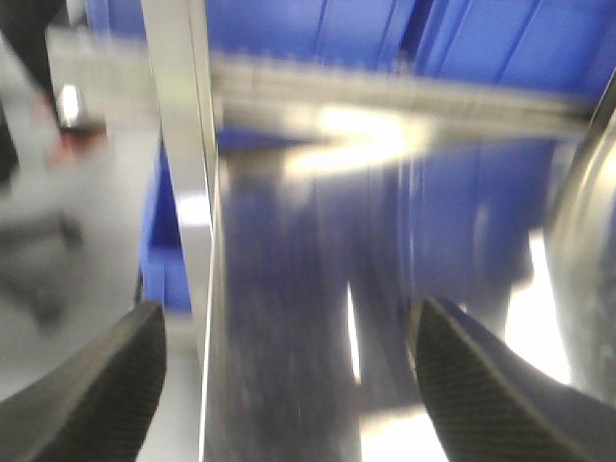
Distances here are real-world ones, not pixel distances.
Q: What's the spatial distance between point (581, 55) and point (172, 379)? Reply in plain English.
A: As the crow flies, point (581, 55) to point (172, 379) is 1086 millimeters.
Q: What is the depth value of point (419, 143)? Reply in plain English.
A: The distance between the lens and point (419, 143) is 654 millimeters.
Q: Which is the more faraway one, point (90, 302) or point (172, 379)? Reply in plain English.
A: Depth comparison of point (90, 302) and point (172, 379): the farther is point (90, 302).
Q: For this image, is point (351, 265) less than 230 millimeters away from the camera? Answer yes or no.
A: no
